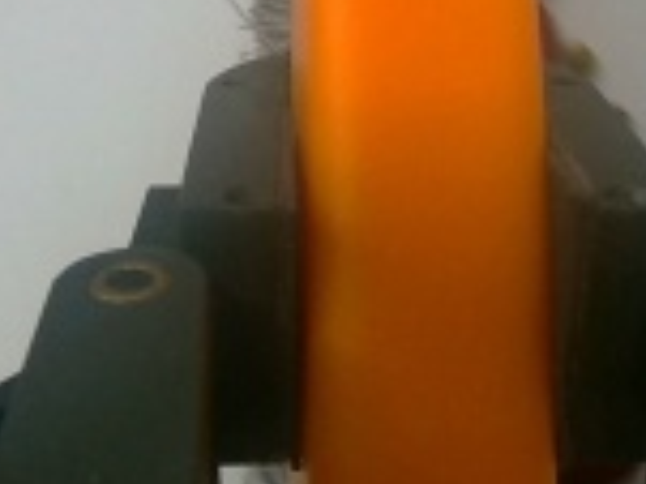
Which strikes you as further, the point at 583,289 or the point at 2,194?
the point at 2,194

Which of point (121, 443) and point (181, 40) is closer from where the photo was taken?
point (121, 443)

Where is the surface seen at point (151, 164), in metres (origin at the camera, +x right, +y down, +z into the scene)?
(-0.033, -0.015, 0.177)

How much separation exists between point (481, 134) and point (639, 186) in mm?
14

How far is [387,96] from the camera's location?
0.078 meters

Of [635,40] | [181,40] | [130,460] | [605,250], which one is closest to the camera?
[130,460]

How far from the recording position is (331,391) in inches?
3.22

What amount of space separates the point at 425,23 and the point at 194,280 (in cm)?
2.9

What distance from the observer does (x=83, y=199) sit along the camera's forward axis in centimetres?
18.3

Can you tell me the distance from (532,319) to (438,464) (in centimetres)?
1.5

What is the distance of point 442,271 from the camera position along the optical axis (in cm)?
8.1

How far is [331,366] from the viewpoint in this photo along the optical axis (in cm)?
8.2

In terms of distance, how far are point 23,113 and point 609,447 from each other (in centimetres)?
14.8

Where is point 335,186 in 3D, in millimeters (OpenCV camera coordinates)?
(1, -5, 81)

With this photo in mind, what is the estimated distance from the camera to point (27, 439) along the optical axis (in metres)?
0.058

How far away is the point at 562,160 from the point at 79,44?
0.134 meters

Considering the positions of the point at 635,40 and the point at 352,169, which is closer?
the point at 352,169

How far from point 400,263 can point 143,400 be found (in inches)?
1.11

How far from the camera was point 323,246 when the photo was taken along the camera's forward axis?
0.082 m

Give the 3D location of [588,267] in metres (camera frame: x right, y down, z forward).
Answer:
(0.022, 0.002, 0.078)

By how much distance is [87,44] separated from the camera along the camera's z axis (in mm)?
190

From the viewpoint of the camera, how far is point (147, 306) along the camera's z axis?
71mm

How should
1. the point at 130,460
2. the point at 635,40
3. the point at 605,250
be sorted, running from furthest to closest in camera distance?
1. the point at 635,40
2. the point at 605,250
3. the point at 130,460
